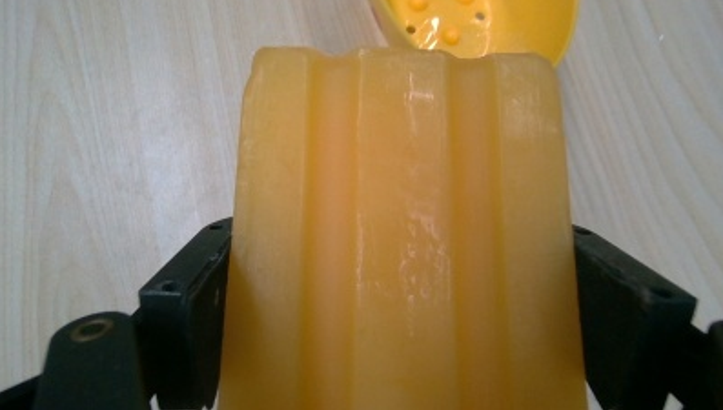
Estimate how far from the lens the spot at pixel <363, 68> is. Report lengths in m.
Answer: About 0.082 metres.
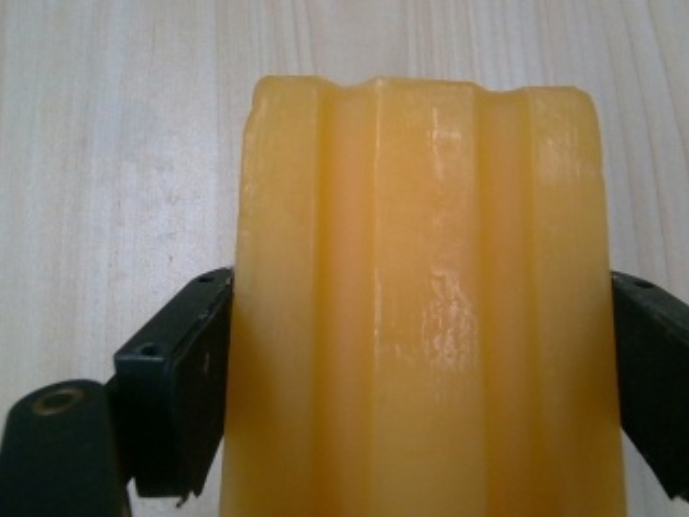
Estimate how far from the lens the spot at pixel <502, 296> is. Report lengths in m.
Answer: About 0.078 metres.
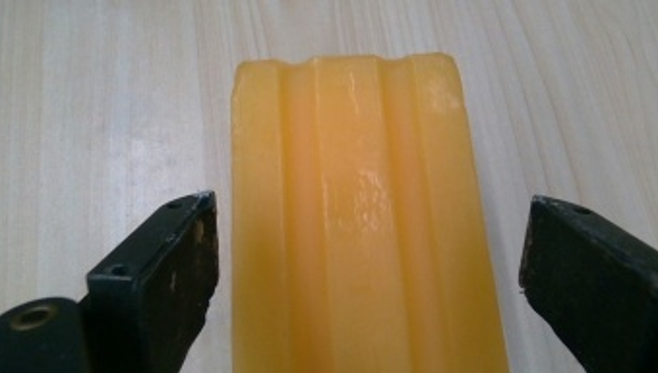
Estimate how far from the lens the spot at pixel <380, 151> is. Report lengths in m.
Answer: About 0.121 metres.
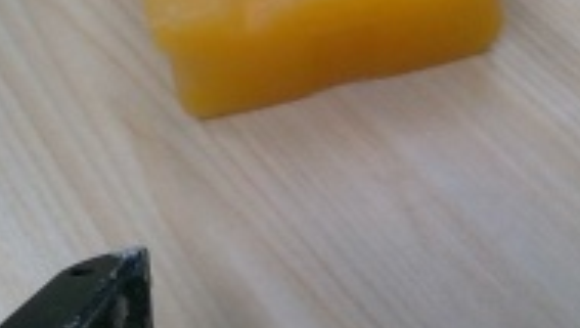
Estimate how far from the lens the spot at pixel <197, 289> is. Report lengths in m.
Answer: About 0.131 metres.
